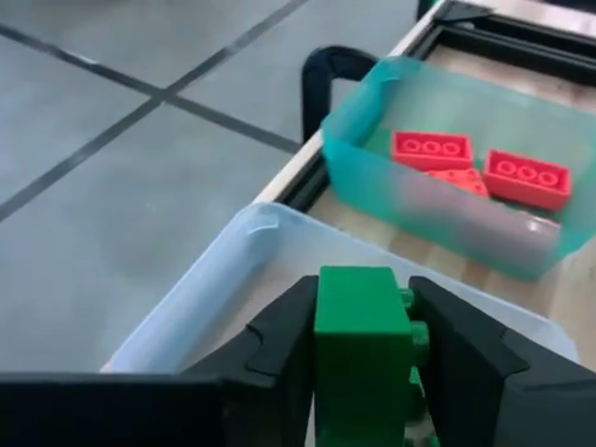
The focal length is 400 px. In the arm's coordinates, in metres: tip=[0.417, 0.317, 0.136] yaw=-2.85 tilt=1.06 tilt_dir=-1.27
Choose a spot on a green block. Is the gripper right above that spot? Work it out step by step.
Green block: pixel (361, 338)
Where the gripper would land: (370, 297)
Offset right in the picture ≈ -0.003 m
Offset up in the picture ≈ -0.022 m
Picture right, in the arm's axes = (cos(yaw), sin(yaw)) = (cos(-2.85), sin(-2.85)) = (-0.958, -0.287)
Picture up, in the arm's axes = (-sin(yaw), cos(yaw)) = (0.287, -0.958)
Move = offset right × picture right + offset up × picture up = -0.003 × (-0.958, -0.287) + (-0.022) × (0.287, -0.958) = (-0.003, 0.022) m
Goal = tip + move = (0.417, 0.317) + (-0.003, 0.022) = (0.414, 0.339) m
Distance to move = √((-0.003)² + 0.022²) = 0.022 m
Lined up (within 0.02 m)? 0.022 ≥ 0.02, so no
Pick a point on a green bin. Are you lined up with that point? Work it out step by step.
Green bin: pixel (361, 134)
Where the gripper would land: (370, 297)
Offset right in the picture ≈ 0.012 m (as if seen from straight overhead; perspective puts the point's pixel left of the landing spot)
Offset up in the picture ≈ 0.227 m
Picture right, in the arm's axes = (cos(yaw), sin(yaw)) = (cos(-2.85), sin(-2.85)) = (-0.958, -0.287)
Picture up, in the arm's axes = (-sin(yaw), cos(yaw)) = (0.287, -0.958)
Move = offset right × picture right + offset up × picture up = 0.012 × (-0.958, -0.287) + 0.227 × (0.287, -0.958) = (0.054, -0.221) m
Goal = tip + move = (0.417, 0.317) + (0.054, -0.221) = (0.471, 0.096) m
Distance to move = √(0.054² + (-0.221)²) = 0.228 m
Lined up (within 0.02 m)? 0.228 ≥ 0.02, so no
